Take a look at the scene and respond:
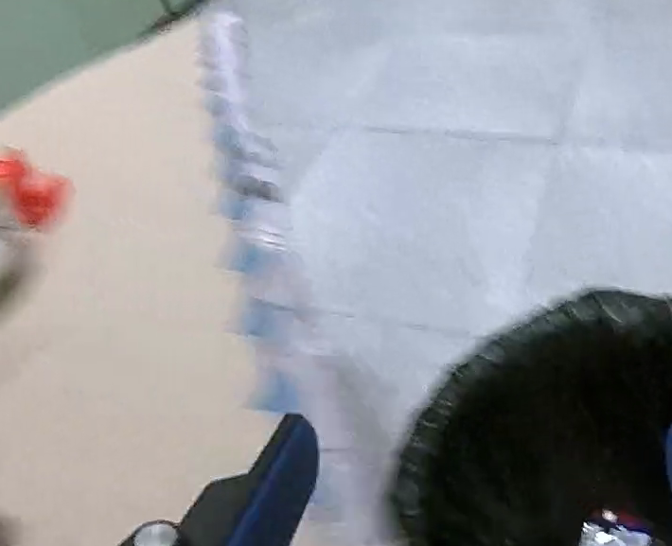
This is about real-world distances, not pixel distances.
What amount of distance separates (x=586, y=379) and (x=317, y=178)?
32.54 inches

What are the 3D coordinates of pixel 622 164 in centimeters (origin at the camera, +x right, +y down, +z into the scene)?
(52.5, -20.9, 97.8)

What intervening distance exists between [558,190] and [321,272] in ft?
1.445

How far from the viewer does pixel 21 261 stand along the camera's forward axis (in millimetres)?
311

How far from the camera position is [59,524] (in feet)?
0.608

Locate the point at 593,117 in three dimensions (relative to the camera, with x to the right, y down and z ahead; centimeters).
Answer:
(52.5, -33.1, 110.0)

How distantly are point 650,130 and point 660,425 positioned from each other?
0.809 m

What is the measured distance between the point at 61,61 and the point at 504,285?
1.725 meters

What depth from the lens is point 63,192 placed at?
34.7 cm

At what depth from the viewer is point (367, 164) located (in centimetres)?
116.8

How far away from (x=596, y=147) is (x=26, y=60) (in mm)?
1748

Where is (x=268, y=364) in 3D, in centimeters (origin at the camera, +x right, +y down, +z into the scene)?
(-2.5, 3.2, 20.4)

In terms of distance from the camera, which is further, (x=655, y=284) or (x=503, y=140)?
(x=503, y=140)

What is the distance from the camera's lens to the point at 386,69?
57.04 inches

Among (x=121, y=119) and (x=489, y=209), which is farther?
(x=489, y=209)

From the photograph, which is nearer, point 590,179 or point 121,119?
point 121,119

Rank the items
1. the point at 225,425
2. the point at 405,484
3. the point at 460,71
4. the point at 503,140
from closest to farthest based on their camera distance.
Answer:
1. the point at 225,425
2. the point at 405,484
3. the point at 503,140
4. the point at 460,71

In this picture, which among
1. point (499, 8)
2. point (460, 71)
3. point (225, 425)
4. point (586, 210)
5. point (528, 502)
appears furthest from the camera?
point (499, 8)

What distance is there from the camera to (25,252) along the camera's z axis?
31.6 centimetres

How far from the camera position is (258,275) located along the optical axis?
0.236 meters

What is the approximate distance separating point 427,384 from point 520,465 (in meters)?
0.308

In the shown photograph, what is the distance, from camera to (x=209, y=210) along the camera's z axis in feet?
0.913

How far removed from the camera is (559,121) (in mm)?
1117
